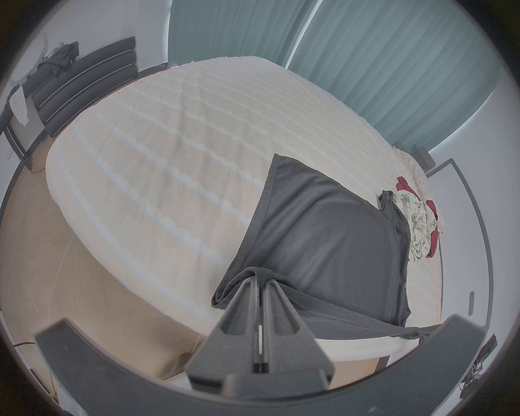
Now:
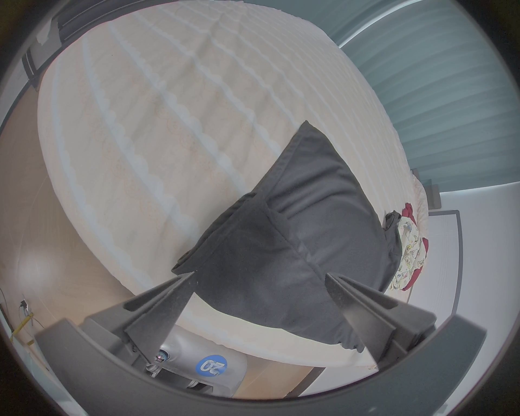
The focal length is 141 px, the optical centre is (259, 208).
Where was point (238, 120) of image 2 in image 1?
[226, 173]
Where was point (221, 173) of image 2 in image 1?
[226, 214]
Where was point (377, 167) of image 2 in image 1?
[353, 161]
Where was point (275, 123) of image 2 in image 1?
[253, 165]
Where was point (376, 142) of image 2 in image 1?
[345, 139]
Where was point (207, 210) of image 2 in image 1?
[224, 242]
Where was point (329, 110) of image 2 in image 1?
[292, 135]
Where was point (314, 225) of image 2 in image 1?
[309, 229]
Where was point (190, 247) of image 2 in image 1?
[219, 270]
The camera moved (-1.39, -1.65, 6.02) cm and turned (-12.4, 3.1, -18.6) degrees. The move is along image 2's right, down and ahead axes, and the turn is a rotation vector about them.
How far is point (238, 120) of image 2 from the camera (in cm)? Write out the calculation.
Same point in image 1: (226, 173)
Lens distortion: too large to triangulate
Depth by eye ≈ 17.1 cm
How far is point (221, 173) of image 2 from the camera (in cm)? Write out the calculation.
Same point in image 1: (226, 214)
Lens distortion: small
Corrected for the turn = (226, 214) rotated by (12.4, -3.1, 18.6) degrees = (222, 171)
Disparity in y = 171 - 173 = -2 px, too small to triangulate
Depth by eye ≈ 15.6 cm
